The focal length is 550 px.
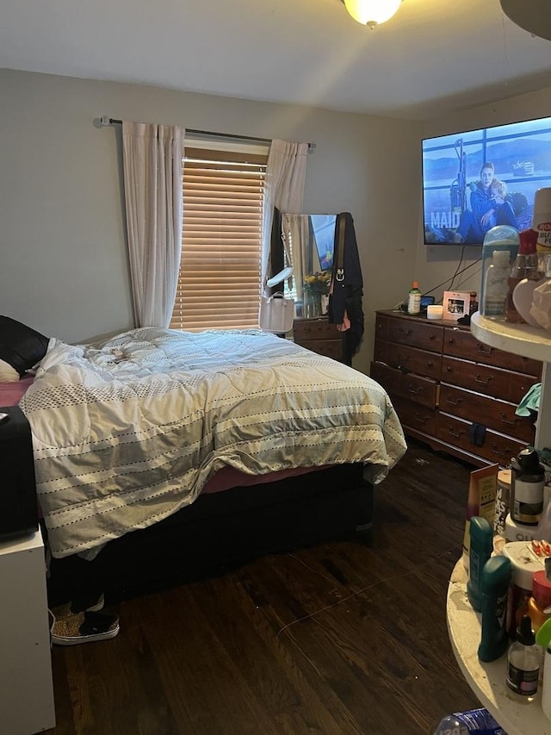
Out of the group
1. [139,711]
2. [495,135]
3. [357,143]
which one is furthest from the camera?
[357,143]

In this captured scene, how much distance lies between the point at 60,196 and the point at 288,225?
152 cm

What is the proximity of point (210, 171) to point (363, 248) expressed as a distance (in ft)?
4.46

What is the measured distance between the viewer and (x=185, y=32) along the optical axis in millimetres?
2568

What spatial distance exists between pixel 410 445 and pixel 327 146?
2.29m

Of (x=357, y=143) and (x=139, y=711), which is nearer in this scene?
(x=139, y=711)

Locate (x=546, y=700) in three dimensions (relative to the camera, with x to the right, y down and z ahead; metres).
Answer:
(0.36, 0.45, 0.74)

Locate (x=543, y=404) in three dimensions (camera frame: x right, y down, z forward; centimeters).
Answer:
(56, 8, 115)

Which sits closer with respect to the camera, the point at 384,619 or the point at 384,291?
the point at 384,619

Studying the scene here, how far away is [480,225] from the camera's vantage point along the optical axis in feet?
12.1

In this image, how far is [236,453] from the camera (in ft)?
7.44

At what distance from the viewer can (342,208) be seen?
425 centimetres

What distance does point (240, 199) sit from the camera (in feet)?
12.8

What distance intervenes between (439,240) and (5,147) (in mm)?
2909

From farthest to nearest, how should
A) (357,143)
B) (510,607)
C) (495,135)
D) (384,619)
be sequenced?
(357,143) → (495,135) → (384,619) → (510,607)

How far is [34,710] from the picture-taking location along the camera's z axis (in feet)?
5.44

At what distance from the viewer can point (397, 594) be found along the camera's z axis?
232cm

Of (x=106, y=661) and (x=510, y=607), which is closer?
(x=510, y=607)

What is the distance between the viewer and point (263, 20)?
2418 mm

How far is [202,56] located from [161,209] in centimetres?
96

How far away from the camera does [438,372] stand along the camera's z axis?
373 centimetres

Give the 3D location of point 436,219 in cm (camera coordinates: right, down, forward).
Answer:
(117, -108, 402)

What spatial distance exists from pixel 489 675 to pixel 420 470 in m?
2.84
